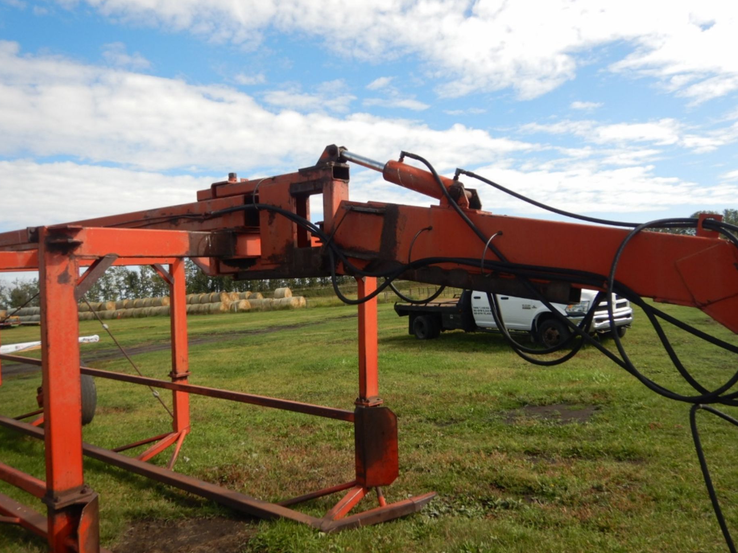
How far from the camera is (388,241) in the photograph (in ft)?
11.0

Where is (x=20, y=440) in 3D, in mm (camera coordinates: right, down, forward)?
(-4601, 2175, 7988)

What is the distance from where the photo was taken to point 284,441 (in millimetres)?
7097

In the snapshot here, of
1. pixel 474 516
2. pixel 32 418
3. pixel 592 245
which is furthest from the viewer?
pixel 32 418

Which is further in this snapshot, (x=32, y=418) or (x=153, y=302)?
(x=153, y=302)

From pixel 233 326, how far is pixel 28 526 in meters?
22.7

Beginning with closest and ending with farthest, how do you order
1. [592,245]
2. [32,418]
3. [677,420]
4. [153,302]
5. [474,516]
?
[592,245], [474,516], [677,420], [32,418], [153,302]

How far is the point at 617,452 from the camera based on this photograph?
6.12m

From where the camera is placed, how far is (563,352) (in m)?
13.3

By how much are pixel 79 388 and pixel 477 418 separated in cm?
542

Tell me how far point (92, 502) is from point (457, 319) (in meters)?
13.2

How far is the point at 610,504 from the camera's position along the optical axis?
4819mm

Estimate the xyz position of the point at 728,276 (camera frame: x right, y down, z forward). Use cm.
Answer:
(137, 0, 232)

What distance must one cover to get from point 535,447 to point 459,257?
4.05 meters

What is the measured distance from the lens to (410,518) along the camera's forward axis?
4.70 m

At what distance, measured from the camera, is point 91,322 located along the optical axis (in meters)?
36.2

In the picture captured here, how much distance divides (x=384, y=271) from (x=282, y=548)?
221cm

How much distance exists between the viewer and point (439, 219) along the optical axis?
3.12 m

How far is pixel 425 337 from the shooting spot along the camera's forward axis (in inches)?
652

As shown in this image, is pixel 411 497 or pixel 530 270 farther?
pixel 411 497

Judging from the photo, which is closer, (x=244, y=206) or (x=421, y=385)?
(x=244, y=206)

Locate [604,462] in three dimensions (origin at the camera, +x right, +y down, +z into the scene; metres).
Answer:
(2.29, 1.80, 5.87)

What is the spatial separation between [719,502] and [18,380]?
14.5 metres
